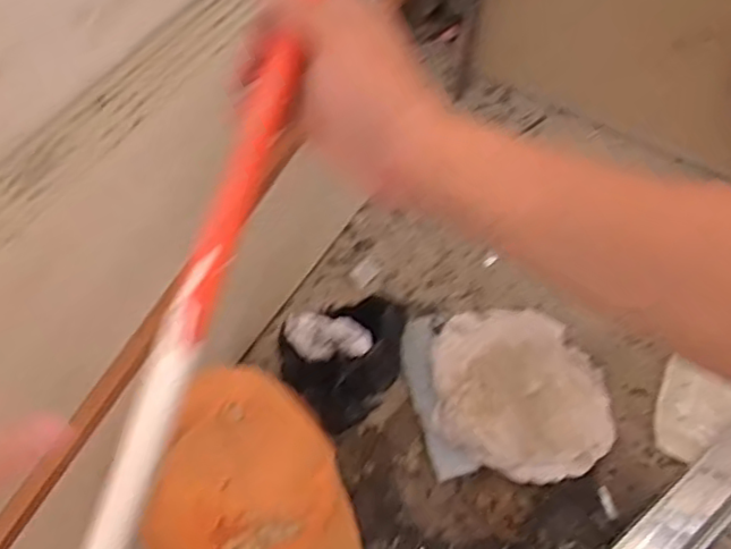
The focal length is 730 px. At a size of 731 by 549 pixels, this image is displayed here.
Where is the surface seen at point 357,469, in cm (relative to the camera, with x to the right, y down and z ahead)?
(-0.8, 18.0, 67.9)

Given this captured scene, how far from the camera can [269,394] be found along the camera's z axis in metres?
0.607

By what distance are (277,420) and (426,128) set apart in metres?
0.343

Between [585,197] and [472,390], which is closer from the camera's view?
[585,197]

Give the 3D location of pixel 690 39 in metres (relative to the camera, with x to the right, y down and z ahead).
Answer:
(0.378, -0.274, 0.879)

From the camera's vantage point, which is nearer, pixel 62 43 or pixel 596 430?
pixel 62 43

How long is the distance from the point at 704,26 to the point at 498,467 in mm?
558

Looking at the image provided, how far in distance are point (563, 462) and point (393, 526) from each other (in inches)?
6.60

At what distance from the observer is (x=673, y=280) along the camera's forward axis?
299 millimetres

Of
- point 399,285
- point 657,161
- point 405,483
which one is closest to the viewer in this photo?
point 405,483

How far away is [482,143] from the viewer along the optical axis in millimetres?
318

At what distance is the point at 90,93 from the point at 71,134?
0.141ft

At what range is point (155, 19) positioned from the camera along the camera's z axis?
0.615m

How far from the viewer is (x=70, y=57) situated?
560 millimetres

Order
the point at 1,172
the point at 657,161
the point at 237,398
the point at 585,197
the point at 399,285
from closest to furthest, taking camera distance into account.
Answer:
the point at 585,197, the point at 1,172, the point at 237,398, the point at 399,285, the point at 657,161

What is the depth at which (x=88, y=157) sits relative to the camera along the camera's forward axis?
0.554m

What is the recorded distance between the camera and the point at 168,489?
565 millimetres

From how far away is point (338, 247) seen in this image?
0.819 meters

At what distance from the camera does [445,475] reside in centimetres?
68.2

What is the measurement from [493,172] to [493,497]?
44.0cm

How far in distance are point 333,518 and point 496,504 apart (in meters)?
0.158

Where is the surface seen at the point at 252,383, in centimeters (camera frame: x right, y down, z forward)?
(-9.3, 9.0, 60.0)

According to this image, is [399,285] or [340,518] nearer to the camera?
[340,518]
